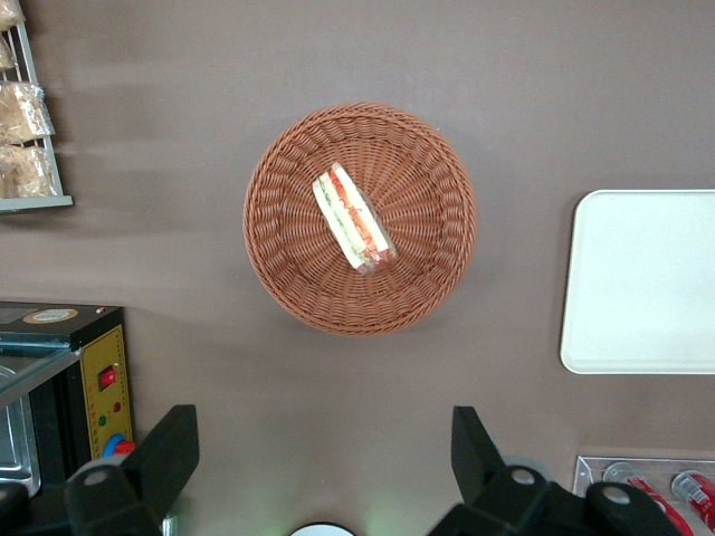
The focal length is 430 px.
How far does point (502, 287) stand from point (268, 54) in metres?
0.44

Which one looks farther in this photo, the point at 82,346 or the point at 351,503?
the point at 351,503

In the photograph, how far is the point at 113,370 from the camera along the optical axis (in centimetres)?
60.9

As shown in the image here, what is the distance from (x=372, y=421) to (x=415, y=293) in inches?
8.78

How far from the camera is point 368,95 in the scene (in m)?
0.56

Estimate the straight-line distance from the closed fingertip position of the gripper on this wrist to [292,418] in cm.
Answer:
54.1

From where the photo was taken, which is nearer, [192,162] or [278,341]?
[192,162]

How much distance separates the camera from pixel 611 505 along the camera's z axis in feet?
0.30

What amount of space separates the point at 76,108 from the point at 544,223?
65.0cm

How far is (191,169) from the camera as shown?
0.59m

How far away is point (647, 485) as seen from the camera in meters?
0.67

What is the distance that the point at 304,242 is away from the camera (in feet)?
1.95

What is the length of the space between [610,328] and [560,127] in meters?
0.29

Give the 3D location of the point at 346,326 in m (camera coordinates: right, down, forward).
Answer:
(-0.018, 0.071, 0.580)

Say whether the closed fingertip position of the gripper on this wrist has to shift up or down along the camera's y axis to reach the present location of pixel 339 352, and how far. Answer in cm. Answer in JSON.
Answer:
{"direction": "down", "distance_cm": 6.4}

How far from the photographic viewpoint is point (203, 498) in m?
0.70

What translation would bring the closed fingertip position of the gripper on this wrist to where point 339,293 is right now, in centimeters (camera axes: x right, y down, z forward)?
(-1.8, -2.6, 44.2)

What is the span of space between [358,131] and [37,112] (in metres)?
0.41

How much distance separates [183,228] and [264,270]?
14.4cm

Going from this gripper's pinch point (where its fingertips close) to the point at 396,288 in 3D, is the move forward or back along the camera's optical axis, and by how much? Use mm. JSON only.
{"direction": "forward", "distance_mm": 437}

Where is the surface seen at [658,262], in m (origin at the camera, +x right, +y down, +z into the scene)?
(0.414, -0.015, 0.598)

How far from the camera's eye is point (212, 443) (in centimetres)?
68.2

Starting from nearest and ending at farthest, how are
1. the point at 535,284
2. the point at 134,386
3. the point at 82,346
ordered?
the point at 82,346 < the point at 535,284 < the point at 134,386

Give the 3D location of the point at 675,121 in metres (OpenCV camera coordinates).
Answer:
(0.409, -0.198, 0.559)

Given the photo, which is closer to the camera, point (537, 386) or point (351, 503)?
point (537, 386)

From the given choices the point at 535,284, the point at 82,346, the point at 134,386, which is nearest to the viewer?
the point at 82,346

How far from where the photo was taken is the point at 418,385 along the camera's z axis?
651mm
